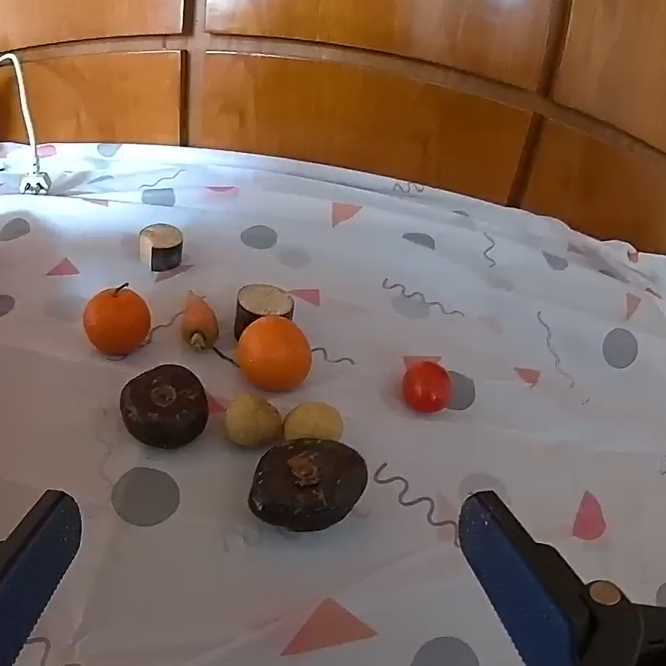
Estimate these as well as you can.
Query: If the image were flipped vertically, which would be further left, the dark brown fruit @ (164,403) or the small red tomato @ (426,383)?
(1) the small red tomato
(2) the dark brown fruit
Result: 2
Query: Reading the objects left to right like words in a sentence, does the dark brown fruit @ (164,403) come after or before the small red tomato @ (426,383)?
(1) before
(2) after
Result: 1
